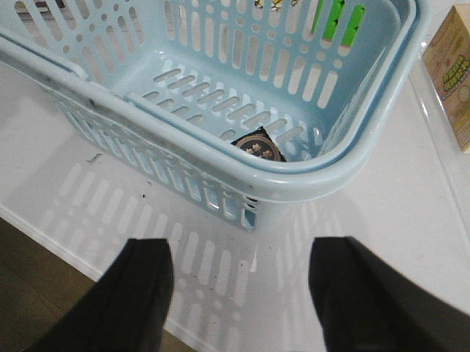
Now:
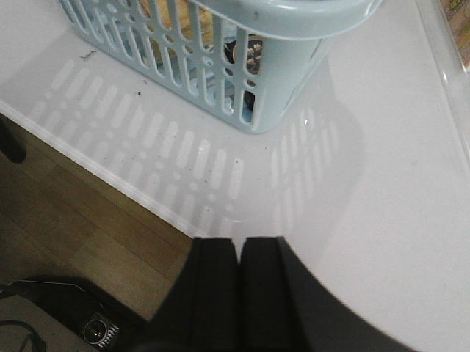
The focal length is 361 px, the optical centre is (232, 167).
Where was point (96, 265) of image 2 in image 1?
hidden
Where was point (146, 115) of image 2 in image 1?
[151, 218]
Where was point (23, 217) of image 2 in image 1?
[33, 276]
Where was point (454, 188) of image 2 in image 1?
[462, 282]
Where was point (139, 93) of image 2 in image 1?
[143, 195]
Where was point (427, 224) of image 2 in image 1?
hidden
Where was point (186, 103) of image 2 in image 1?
[190, 203]
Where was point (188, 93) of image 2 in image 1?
[191, 198]
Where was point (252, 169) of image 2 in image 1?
[257, 271]
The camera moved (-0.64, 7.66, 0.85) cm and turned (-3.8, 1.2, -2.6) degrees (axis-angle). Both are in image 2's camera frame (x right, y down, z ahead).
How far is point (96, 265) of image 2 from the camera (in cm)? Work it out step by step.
Same point in image 1: hidden, so can't triangulate
Estimated depth ≈ 106.4 cm
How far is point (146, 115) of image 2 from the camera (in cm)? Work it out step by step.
Same point in image 1: (151, 218)
Lens distortion: small
Without the rotation = (151, 218) rotated by (3.8, -1.2, 2.6) degrees = (142, 190)
Disparity in y = 190 - 115 = 75 px
Pixels from centre = 190 - 167 = 23 px
Depth = (focal length * move down - pixels from centre * move ahead) / disparity = (361 * 7.66 - 23 * 0.85) / 75 = (2765.26 - 19.55) / 75 = 2745.71 / 75 = 36.6 cm
